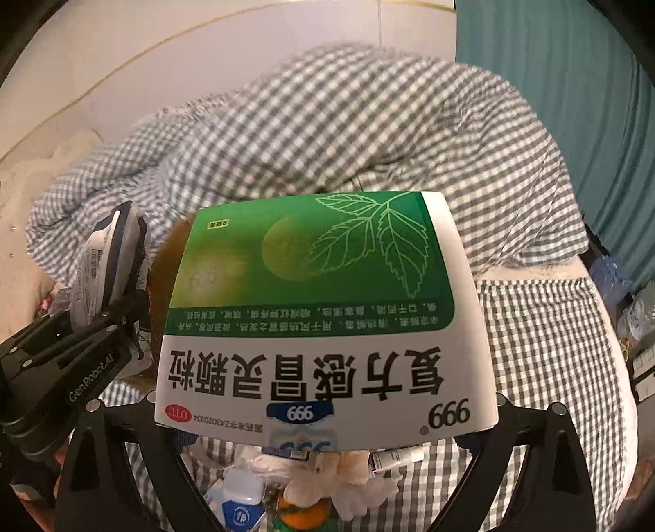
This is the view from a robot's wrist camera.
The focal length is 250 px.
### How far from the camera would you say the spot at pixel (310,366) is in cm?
6.4 cm

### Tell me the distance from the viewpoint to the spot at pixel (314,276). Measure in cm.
7.8 cm

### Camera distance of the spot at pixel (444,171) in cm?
25.7 cm

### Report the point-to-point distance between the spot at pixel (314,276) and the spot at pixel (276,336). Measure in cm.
2.2 cm

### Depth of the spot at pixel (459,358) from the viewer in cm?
6.1 cm

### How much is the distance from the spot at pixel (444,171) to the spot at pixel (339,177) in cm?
12.8 cm

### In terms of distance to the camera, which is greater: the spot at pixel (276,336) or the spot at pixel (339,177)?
the spot at pixel (339,177)

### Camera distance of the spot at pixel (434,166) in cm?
25.9 cm

